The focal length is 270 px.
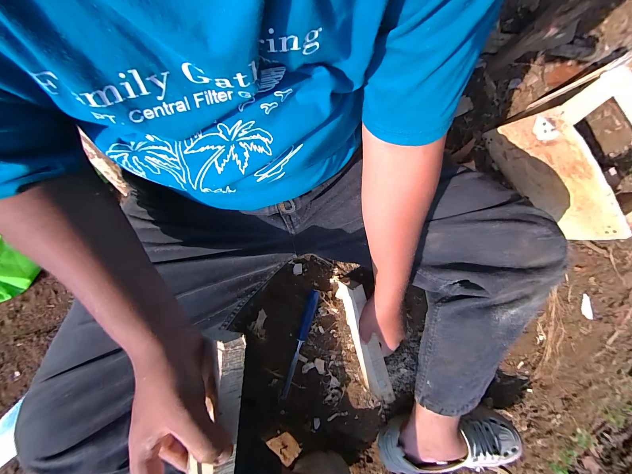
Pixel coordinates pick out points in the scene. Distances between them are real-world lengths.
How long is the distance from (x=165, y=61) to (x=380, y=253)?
30.4 cm

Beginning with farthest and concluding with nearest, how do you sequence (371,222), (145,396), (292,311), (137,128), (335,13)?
(292,311) → (371,222) → (145,396) → (137,128) → (335,13)

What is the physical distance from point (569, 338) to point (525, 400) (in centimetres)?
19.0

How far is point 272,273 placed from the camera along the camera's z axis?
0.412 metres

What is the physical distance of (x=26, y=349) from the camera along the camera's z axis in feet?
1.669

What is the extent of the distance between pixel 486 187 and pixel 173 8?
15.52 inches

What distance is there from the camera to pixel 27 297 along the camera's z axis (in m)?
0.513

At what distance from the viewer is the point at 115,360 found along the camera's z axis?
32.1cm

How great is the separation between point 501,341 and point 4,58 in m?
0.606

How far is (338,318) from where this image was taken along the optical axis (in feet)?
1.913

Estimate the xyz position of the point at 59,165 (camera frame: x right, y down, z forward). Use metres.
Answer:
(-0.233, -0.065, 0.244)

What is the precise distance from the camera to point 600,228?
1.626 ft

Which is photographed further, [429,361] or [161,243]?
[429,361]

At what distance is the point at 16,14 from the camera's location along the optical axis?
13.1cm

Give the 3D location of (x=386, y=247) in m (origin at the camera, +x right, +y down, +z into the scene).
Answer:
(0.094, 0.014, 0.358)

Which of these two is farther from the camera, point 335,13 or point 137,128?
point 137,128

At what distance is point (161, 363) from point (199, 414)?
2.11 inches

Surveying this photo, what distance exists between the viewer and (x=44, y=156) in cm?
22.8

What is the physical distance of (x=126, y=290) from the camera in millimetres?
247

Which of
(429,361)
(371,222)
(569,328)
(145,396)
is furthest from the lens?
(569,328)

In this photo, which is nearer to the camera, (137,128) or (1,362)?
(137,128)

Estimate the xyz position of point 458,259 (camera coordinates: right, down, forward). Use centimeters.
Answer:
(21.0, 3.3, 39.6)

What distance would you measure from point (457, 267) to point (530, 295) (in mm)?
108
